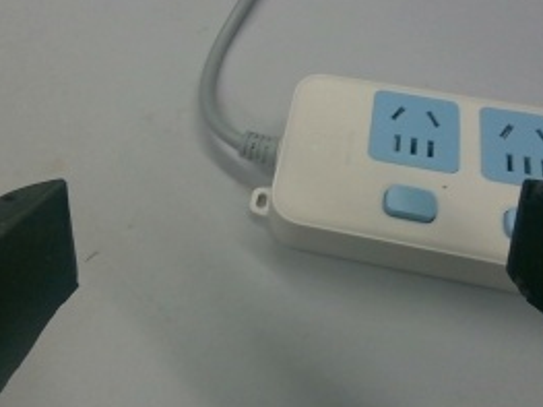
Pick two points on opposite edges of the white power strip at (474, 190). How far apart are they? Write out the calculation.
True size ≈ 7.2 cm
Edge pixels: (460, 280), (488, 102)
Size in pixels = √((488 - 460)² + (280 - 102)²) = 180 px
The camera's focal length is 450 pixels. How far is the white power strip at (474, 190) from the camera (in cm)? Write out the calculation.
Distance = focal length × true size / size in pixels = 450 × 7.2 / 180 = 18.0 cm
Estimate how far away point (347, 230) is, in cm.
15.8
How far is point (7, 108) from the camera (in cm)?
22.6
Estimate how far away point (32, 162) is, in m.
0.210
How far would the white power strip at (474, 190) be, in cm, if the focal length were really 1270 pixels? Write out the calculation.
Distance = focal length × true size / size in pixels = 1270 × 7.2 / 180 = 50.8 cm
